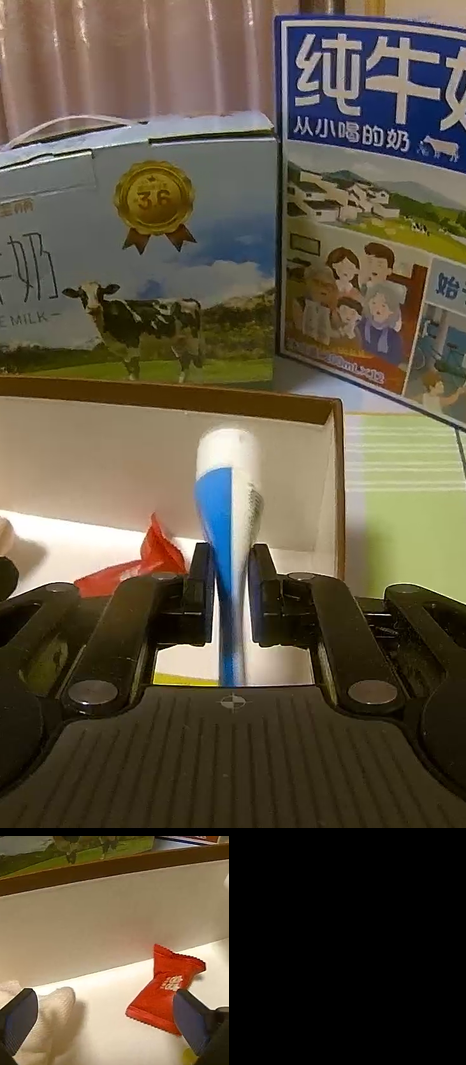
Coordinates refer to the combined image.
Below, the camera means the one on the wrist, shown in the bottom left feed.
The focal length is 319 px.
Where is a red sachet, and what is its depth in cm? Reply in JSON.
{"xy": [162, 988], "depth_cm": 24.3}
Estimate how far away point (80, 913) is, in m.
0.212
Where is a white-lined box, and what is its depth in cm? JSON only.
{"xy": [47, 919], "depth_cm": 20.6}
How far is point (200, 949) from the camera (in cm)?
29.1
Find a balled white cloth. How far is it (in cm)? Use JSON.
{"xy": [47, 1009], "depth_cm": 19.5}
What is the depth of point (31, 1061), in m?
0.191
